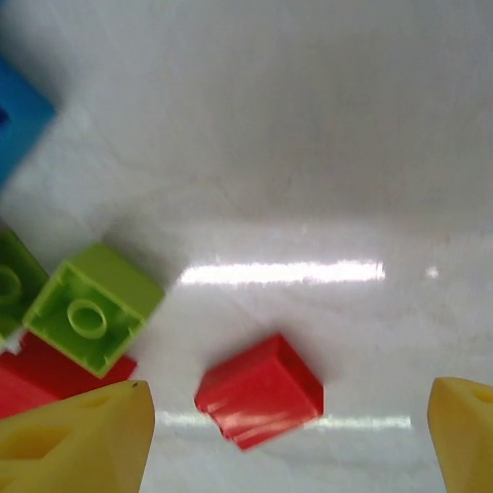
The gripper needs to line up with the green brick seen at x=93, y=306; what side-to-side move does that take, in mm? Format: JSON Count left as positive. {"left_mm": 64}
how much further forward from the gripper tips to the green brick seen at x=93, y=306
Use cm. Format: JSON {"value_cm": 4}
